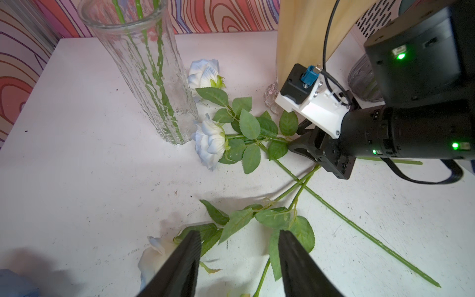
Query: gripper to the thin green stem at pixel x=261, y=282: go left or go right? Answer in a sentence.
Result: Relative to the gripper, the thin green stem at pixel x=261, y=282 is on the right.
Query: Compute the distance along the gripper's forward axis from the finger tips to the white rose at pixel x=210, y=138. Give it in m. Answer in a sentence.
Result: Projected onto the approach axis, the distance from the fingertips to the white rose at pixel x=210, y=138 comes to 0.156 m.
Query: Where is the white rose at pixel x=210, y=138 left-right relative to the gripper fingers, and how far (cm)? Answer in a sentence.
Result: In the left-right direction, the white rose at pixel x=210, y=138 is displaced from the claw by 4.0 cm to the left.
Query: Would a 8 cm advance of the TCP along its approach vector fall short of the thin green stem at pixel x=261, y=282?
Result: Nope.
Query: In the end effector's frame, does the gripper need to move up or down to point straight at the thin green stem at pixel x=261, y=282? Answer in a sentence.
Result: In the gripper frame, the vertical direction toward the thin green stem at pixel x=261, y=282 is down.
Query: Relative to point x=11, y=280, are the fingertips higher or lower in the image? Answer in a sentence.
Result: In the image, the fingertips appear higher than point x=11, y=280.
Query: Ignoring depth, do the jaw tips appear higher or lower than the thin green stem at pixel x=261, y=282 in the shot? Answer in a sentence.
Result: In the shot, the jaw tips appear higher than the thin green stem at pixel x=261, y=282.
